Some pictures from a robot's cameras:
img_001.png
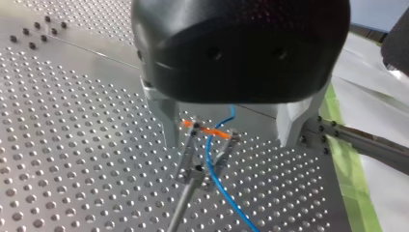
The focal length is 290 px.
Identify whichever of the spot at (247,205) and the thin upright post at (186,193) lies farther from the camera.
The spot at (247,205).

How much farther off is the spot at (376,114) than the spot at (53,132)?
28.9 centimeters.

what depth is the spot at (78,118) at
38.2 centimeters.

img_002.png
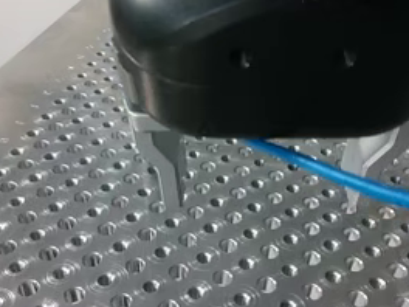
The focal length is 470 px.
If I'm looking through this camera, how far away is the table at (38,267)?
21.2 centimeters.

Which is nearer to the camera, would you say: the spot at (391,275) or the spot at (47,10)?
The spot at (391,275).

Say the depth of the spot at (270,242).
22.7 centimeters.

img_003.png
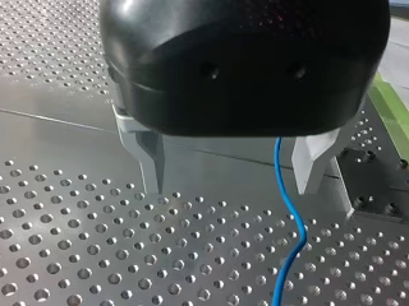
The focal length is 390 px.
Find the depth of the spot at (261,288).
27.0 centimeters.

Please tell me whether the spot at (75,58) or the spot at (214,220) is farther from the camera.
The spot at (75,58).

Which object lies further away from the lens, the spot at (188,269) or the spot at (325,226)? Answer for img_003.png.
The spot at (325,226).

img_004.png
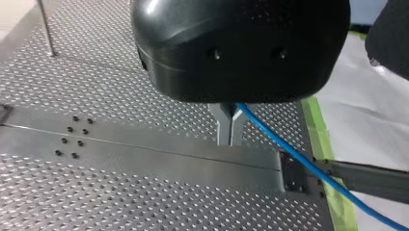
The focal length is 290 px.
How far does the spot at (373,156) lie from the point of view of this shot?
71.2 centimeters.

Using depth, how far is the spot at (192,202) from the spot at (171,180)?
5.9 centimeters.

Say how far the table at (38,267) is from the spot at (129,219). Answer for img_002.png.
4.8 centimeters.

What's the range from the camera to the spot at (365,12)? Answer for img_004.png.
114.7 centimeters.

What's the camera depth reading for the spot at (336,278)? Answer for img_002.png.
21.2 centimeters.

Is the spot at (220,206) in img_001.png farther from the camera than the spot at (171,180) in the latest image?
No.

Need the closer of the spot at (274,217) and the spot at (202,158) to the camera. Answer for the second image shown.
The spot at (274,217).

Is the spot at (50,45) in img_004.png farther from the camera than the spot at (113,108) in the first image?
Yes.

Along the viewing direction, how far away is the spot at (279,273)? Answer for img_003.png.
28.3 centimeters.

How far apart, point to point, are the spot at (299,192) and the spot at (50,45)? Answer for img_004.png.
66.8 centimeters.

